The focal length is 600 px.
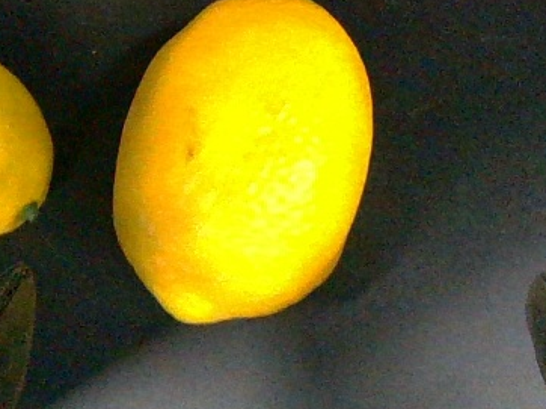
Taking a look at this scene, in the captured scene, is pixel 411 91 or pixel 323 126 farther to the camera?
pixel 411 91

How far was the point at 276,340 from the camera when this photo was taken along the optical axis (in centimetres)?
18.2

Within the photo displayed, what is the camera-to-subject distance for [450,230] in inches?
7.12

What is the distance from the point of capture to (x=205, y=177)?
0.131 metres

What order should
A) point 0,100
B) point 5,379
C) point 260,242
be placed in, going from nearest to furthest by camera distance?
1. point 5,379
2. point 260,242
3. point 0,100

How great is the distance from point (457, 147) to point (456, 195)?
1.5 cm

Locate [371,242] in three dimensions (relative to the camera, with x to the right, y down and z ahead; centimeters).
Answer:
(2.9, 1.1, 18.3)

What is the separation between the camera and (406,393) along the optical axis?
0.575ft

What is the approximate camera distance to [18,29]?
20.6 centimetres

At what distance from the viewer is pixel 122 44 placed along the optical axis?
0.199 metres

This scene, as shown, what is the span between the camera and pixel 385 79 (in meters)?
0.190

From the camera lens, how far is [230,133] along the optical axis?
132 millimetres

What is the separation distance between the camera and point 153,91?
5.73 inches

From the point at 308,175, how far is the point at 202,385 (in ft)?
0.273

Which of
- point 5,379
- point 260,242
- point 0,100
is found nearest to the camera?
point 5,379

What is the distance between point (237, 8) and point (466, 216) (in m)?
0.090

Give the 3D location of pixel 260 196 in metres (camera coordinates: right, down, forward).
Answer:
(-0.003, -0.002, 0.131)

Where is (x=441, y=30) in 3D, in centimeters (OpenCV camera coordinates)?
(5.3, -5.5, 19.0)

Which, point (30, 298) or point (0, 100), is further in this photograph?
point (0, 100)

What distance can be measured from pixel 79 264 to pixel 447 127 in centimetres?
12.3

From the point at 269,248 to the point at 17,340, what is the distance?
0.189ft

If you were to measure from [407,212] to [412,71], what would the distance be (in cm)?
4.4
